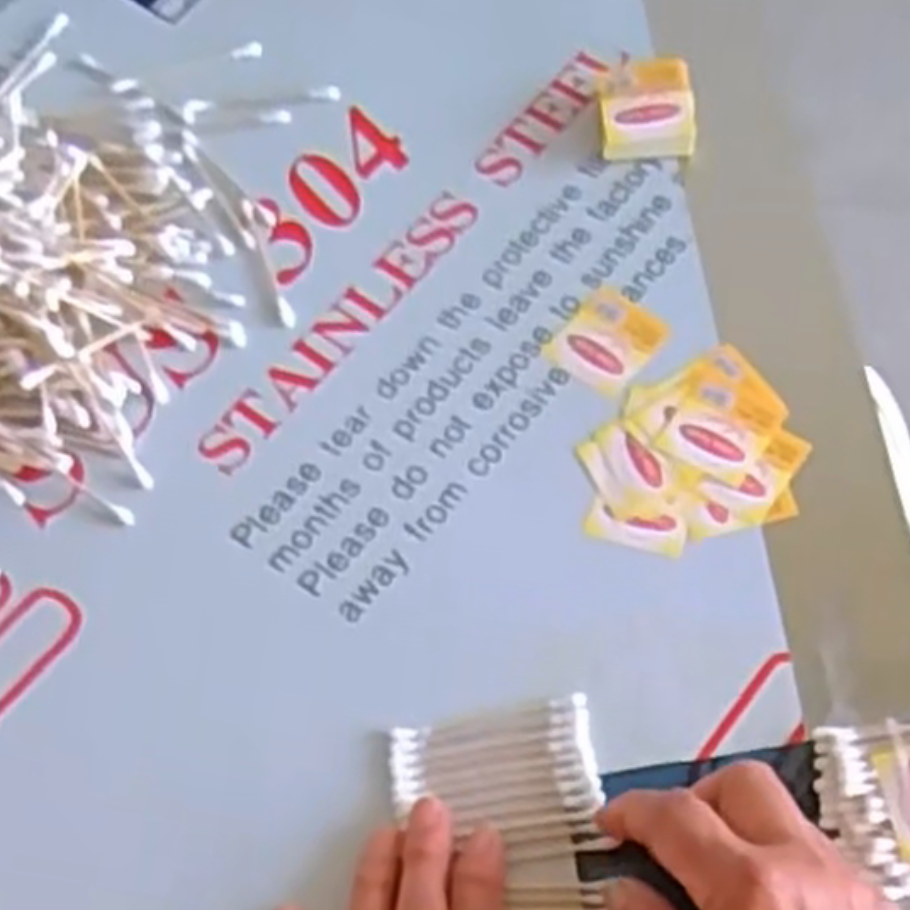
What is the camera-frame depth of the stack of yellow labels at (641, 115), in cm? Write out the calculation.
Edges: (649, 57), (649, 160)
True span across the view ≈ 4.7 cm
Span in pixels = 160 − 57 = 103 px
Focal length ≈ 1320 px
Distance from the camera = focal length × true span ÷ span in pixels = 1320 × 4.7 ÷ 103 = 60.2 cm
